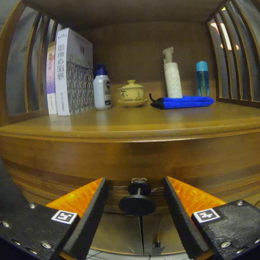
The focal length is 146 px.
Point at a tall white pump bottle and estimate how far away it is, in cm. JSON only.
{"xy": [173, 76], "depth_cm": 38.9}
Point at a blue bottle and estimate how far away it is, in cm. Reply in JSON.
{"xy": [202, 78], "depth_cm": 37.4}
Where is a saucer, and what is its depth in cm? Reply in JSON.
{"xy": [133, 104], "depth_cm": 38.3}
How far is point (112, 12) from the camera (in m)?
0.356
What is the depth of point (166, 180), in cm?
13.4
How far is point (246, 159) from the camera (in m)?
0.136
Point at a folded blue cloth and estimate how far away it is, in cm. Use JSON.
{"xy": [183, 102], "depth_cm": 31.7}
